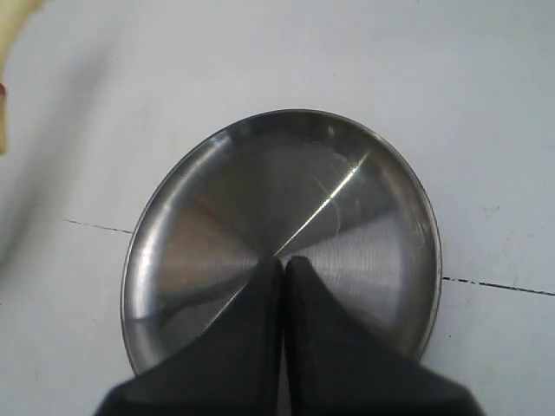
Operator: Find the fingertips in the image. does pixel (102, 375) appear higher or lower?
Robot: lower
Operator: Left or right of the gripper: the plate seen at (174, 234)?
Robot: left
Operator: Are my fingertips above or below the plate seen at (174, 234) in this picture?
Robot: below
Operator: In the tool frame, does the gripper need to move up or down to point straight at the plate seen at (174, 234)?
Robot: down
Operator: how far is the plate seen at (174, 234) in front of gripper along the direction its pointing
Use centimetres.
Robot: 24.2
